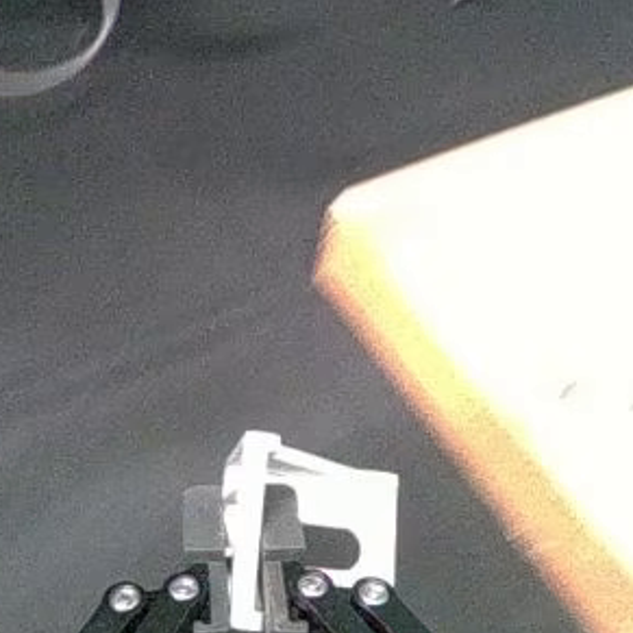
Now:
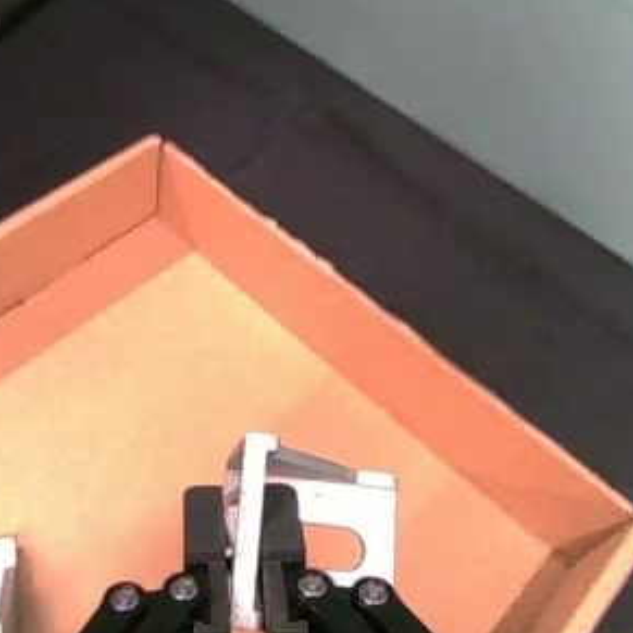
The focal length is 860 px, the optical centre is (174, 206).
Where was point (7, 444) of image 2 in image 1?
[584, 273]
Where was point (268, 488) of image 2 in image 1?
on the gripper
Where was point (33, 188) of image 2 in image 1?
[567, 97]
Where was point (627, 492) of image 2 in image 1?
out of view
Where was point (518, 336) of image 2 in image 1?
out of view
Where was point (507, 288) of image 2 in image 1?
out of view
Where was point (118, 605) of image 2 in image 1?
on the gripper
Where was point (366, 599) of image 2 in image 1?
on the gripper
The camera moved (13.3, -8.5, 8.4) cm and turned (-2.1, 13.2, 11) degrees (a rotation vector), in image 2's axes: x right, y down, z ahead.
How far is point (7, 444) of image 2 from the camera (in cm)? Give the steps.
Match in image 1: (584, 273)
Lens distortion: small
With the camera's turn undone = (584, 273) rotated by (2.1, -13.2, -11) degrees = (364, 182)
Disparity in x = 364 - 7 = 357 px
Pixels from centre = 364 - 174 = 190 px
Depth = (focal length * move right - pixels from centre * move ahead) / disparity = (860 * 13.3 - 190 * 8.4) / 357 = (11438 - 1596) / 357 = 9842 / 357 = 27.6 cm
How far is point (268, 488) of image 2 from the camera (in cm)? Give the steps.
Match in image 1: it moves with the camera, so can't triangulate
Depth ~ 15.1 cm
